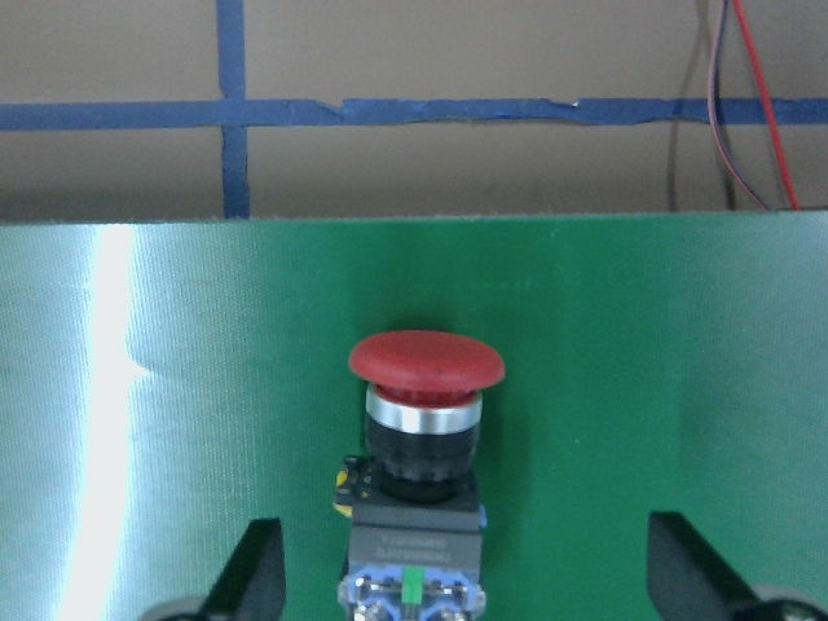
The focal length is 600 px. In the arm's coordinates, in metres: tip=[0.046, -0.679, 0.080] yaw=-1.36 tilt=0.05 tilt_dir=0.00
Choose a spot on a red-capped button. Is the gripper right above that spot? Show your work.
Red-capped button: at (418, 368)
Spot straight below the gripper: (460, 527)
Error right in the image ≈ -0.010 m
Error up in the image ≈ 0.044 m
Image right, in the arm's axes = (cos(yaw), sin(yaw)) = (cos(-1.36), sin(-1.36)) = (0.209, -0.978)
Image up, in the arm's axes = (-sin(yaw), cos(yaw)) = (0.978, 0.209)
Move = error right × image right + error up × image up = -0.010 × (0.209, -0.978) + 0.044 × (0.978, 0.209) = (0.041, 0.019) m
New position = tip + move = (0.046, -0.679) + (0.041, 0.019) = (0.087, -0.660) m
Distance to move = √(0.041² + 0.019²) = 0.045 m
Lined up (within 0.02 m)? 0.045 ≥ 0.02, so no
